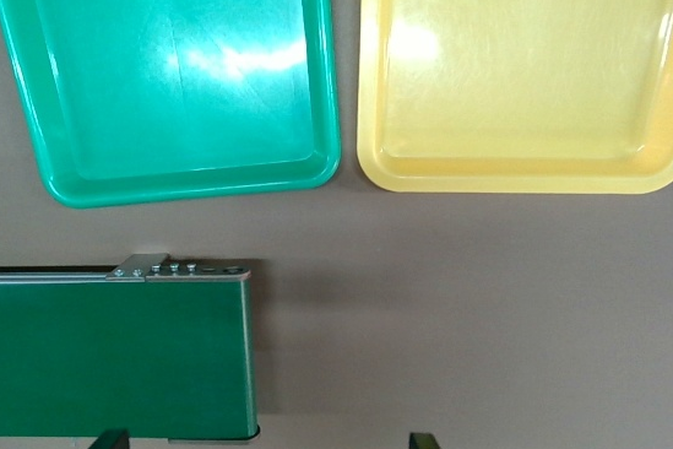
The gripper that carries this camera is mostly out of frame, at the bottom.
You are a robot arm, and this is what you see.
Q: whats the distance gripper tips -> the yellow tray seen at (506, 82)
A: about 0.350 m
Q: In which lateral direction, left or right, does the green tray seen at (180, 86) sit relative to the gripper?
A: left
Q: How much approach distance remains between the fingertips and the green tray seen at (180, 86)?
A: about 0.253 m
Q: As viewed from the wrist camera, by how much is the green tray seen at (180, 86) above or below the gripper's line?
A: up 0.186 m
